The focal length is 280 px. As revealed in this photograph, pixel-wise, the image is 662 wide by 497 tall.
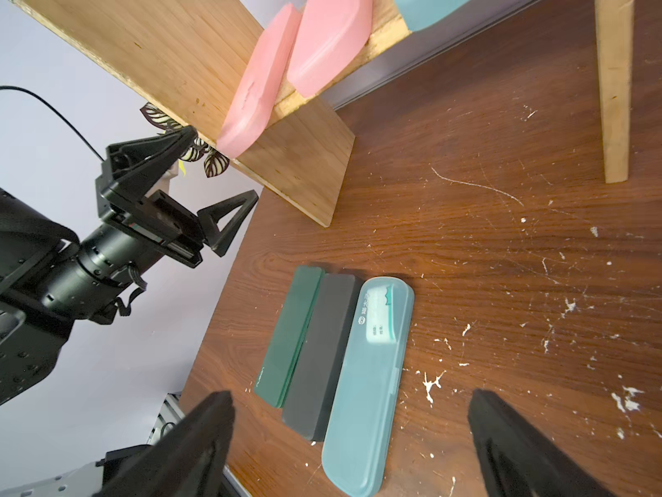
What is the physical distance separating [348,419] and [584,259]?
0.279m

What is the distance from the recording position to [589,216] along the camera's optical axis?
24.3 cm

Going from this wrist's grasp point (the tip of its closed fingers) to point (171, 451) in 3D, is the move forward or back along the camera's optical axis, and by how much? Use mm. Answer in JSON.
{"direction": "back", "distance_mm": 23}

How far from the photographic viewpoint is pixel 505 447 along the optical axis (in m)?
0.073

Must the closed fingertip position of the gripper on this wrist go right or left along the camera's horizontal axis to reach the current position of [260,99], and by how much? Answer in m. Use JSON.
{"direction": "left", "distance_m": 0.074}

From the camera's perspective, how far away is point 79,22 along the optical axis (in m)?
0.296

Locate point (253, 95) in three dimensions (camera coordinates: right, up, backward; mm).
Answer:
(-82, 152, -300)

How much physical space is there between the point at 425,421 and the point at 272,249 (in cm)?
45.8

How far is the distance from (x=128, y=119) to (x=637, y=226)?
2.828ft

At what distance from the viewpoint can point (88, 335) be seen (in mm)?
608

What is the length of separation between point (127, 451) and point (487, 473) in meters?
0.565

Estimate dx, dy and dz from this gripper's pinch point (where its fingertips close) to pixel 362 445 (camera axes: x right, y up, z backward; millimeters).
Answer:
(30, -142, -196)

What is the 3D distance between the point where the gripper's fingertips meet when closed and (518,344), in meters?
0.224

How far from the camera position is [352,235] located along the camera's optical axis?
466 mm

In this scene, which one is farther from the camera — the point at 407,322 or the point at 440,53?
the point at 440,53

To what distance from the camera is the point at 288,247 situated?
1.939 feet

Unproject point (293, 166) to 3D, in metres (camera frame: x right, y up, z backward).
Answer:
(-0.061, 0.130, -0.474)

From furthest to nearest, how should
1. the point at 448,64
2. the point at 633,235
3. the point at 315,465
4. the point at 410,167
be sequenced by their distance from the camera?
the point at 448,64 > the point at 410,167 > the point at 315,465 > the point at 633,235

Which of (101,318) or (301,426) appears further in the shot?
(301,426)

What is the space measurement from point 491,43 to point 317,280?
1.435 ft

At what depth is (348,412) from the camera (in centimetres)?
31.8

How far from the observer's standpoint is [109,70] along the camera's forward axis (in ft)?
1.036

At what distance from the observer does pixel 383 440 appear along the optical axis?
28.4 centimetres

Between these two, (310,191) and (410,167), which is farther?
(310,191)

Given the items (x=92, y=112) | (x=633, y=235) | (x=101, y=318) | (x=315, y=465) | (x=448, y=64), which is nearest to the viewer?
(x=633, y=235)

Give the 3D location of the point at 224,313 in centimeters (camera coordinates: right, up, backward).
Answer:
(-25.4, -14.6, -67.6)

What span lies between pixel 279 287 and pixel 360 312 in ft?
0.768
